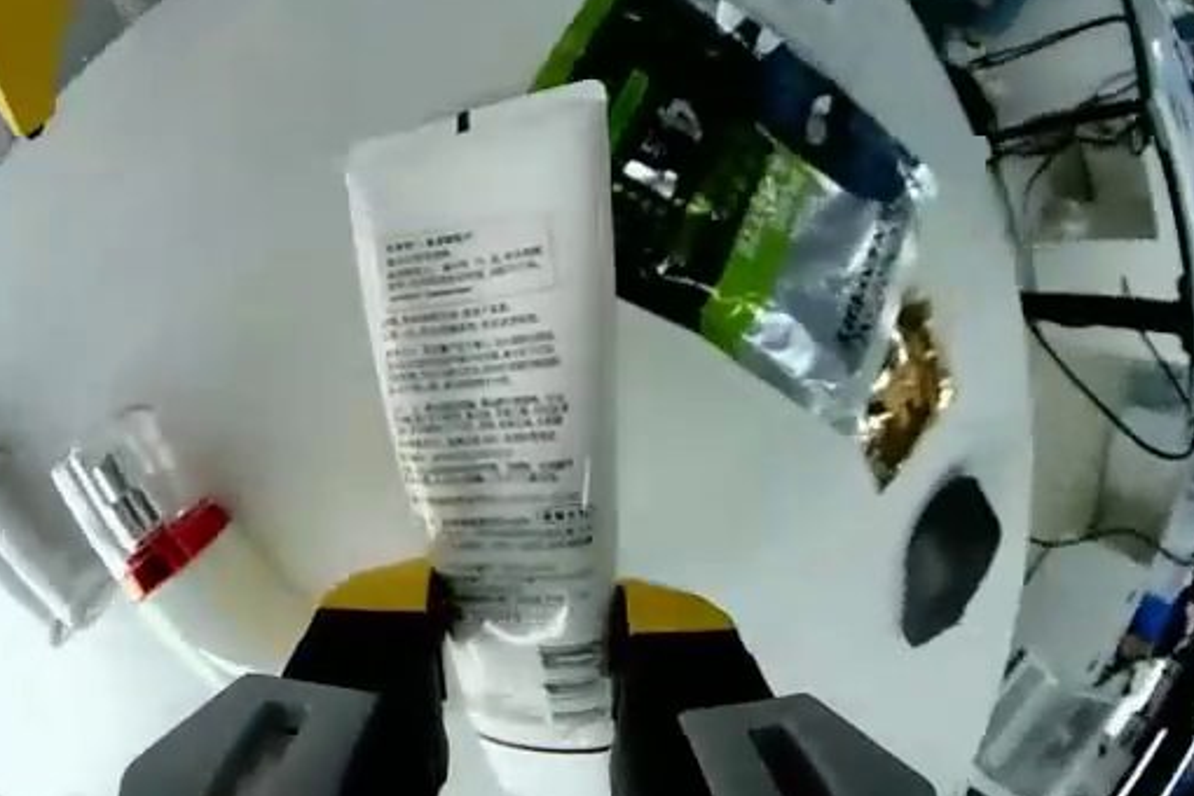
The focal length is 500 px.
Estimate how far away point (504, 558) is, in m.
0.09
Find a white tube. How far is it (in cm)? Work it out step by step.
Position in the image: (483, 394)
Edge pixels: (389, 425), (613, 415)
Span in pixels = √((613 − 389)² + (425 − 415)²) = 224 px
Real span ≈ 4.3 cm
Depth = focal length × real span / span in pixels = 500 × 4.3 / 224 = 9.6 cm
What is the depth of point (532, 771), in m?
0.10
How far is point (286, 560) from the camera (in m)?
0.14
